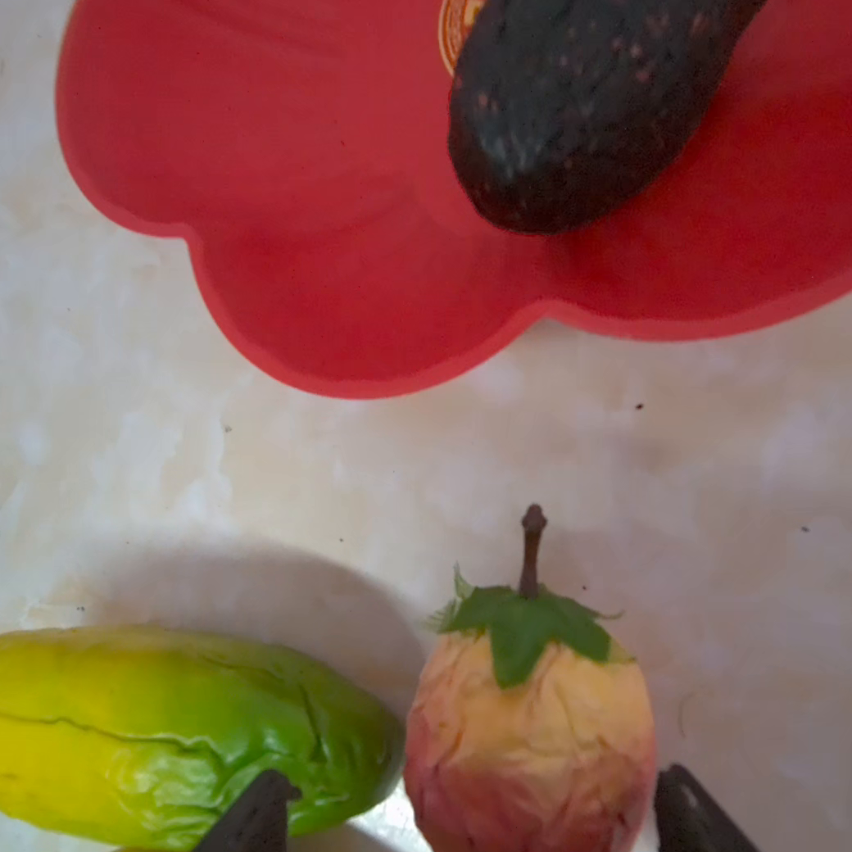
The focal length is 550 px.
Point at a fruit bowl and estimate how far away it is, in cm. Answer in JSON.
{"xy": [256, 117], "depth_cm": 16.7}
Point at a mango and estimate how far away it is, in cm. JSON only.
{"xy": [103, 731], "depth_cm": 12.0}
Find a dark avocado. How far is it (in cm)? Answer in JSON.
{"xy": [589, 76], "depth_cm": 10.5}
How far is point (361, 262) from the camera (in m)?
0.146
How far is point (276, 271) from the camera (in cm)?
13.1
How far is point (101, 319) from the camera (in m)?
0.200
